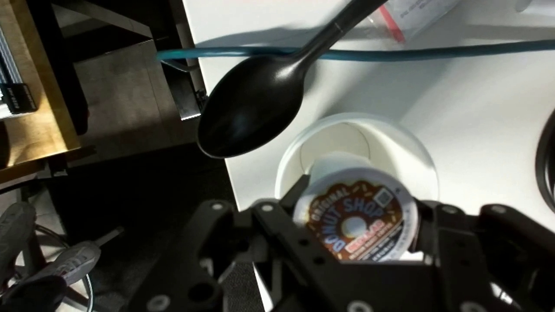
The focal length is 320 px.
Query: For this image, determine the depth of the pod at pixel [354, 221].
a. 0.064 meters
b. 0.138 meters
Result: b. 0.138 meters
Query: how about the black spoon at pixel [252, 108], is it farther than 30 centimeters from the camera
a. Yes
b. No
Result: b. No
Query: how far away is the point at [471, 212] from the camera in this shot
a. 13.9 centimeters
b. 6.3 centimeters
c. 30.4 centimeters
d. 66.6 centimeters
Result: c. 30.4 centimeters
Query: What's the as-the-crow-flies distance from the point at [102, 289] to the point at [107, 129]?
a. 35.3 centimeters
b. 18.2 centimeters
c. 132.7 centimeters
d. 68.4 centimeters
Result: d. 68.4 centimeters
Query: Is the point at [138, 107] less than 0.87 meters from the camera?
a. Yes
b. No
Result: b. No
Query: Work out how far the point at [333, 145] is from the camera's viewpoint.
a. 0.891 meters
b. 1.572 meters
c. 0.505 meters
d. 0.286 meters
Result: d. 0.286 meters
